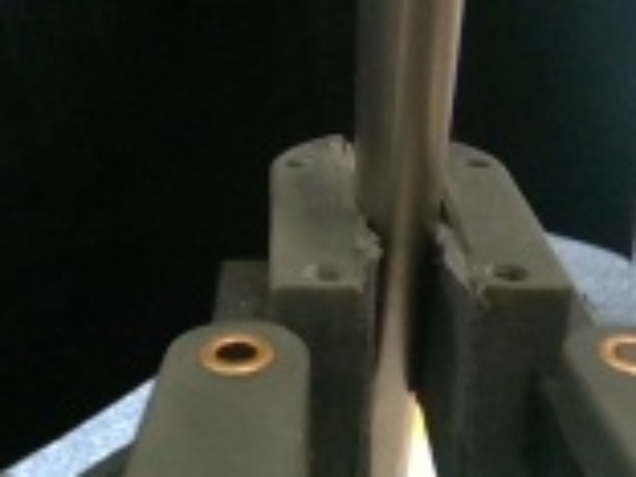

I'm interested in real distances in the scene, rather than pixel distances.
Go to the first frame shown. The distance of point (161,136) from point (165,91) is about 0.06 metres.
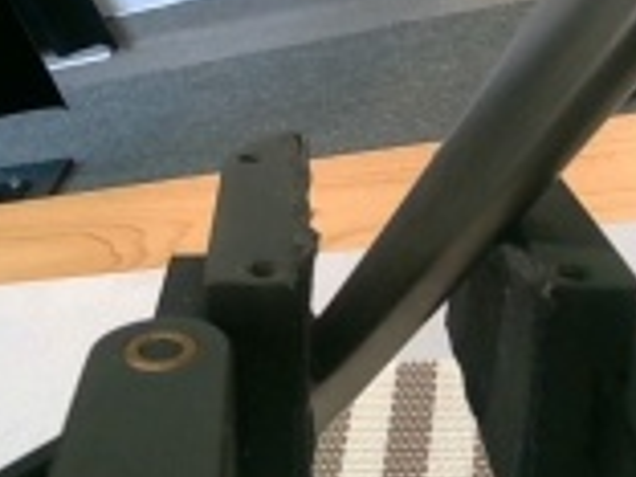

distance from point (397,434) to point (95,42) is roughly 1.88 metres
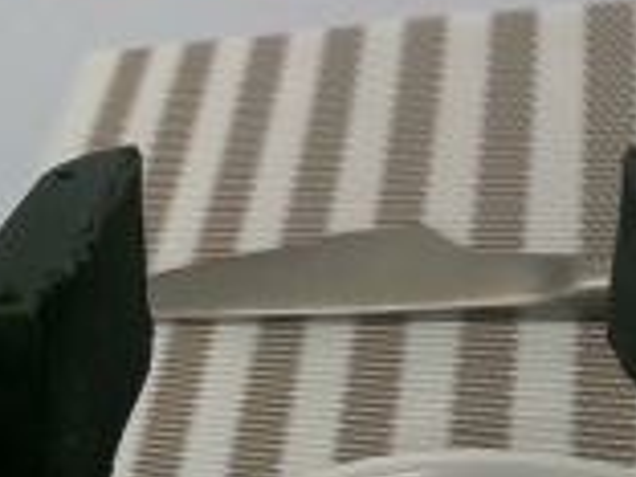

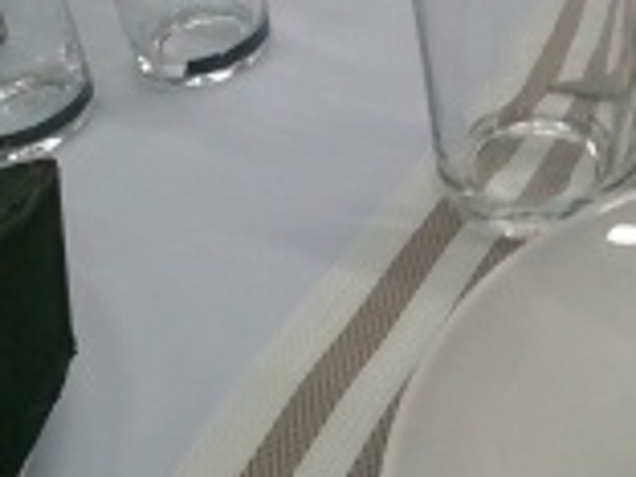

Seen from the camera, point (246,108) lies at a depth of 0.32 metres.
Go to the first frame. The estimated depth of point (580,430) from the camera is 0.07 metres.
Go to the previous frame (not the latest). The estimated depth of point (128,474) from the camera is 0.19 metres.
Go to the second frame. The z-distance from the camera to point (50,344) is 0.30 metres.
